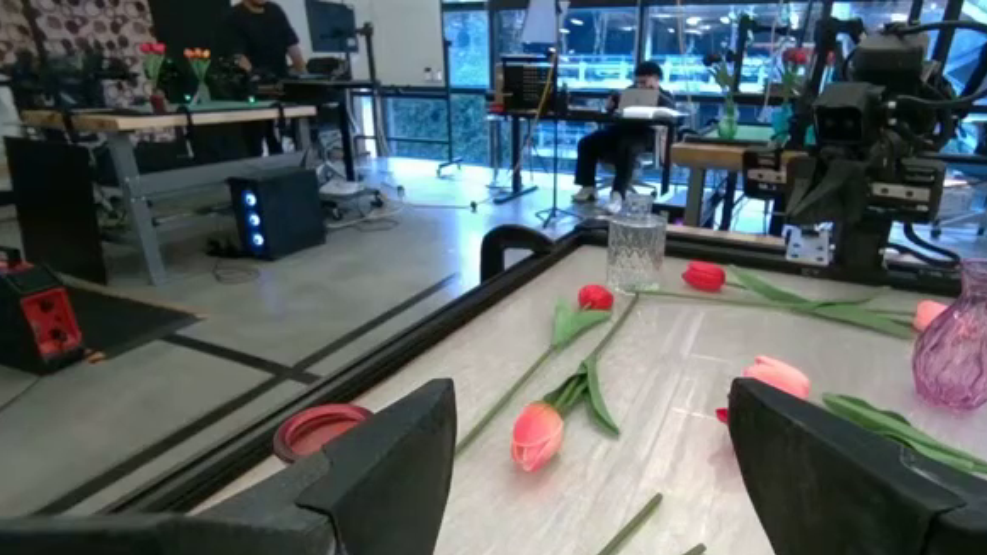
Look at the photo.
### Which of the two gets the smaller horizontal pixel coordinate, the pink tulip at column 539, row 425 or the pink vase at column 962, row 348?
the pink tulip

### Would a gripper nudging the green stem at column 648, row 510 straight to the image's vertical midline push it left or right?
left

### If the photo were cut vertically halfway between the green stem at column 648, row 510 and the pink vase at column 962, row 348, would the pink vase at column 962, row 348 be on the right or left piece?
right

